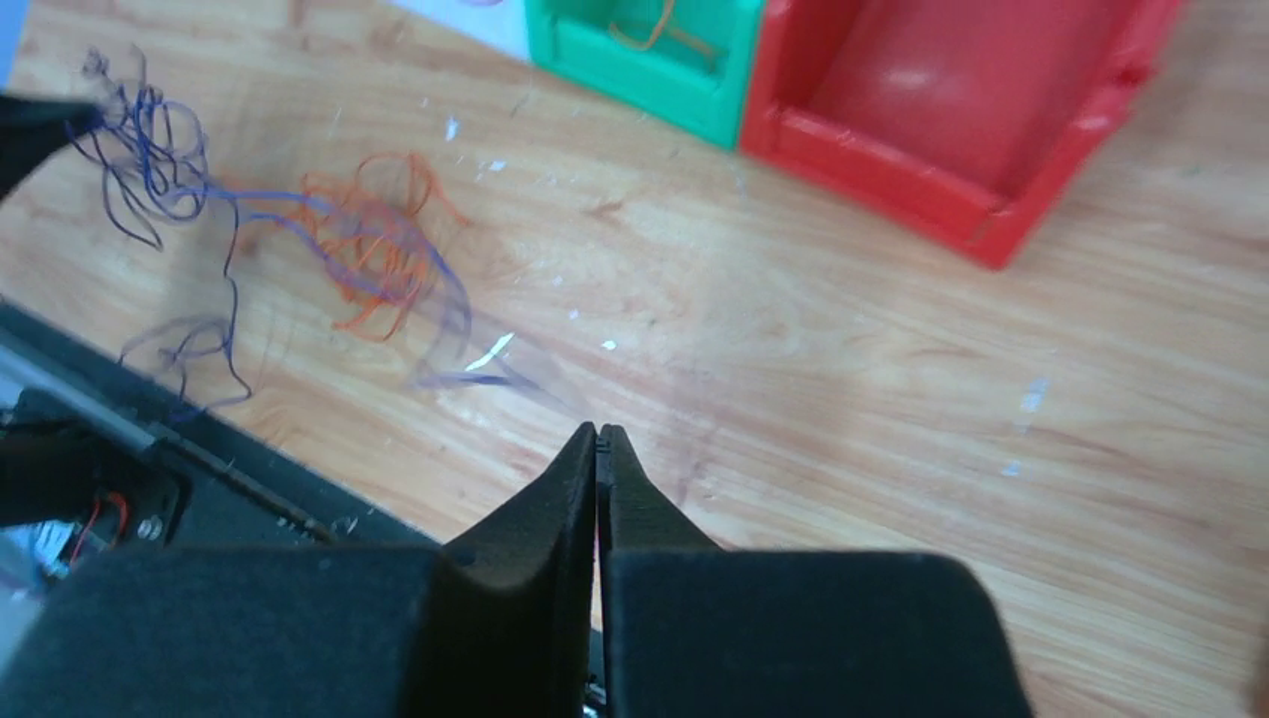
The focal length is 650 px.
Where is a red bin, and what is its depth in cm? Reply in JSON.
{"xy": [936, 105], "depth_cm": 28.4}
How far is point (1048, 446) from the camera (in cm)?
26.2
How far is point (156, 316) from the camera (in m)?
0.46
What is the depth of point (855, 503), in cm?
28.7
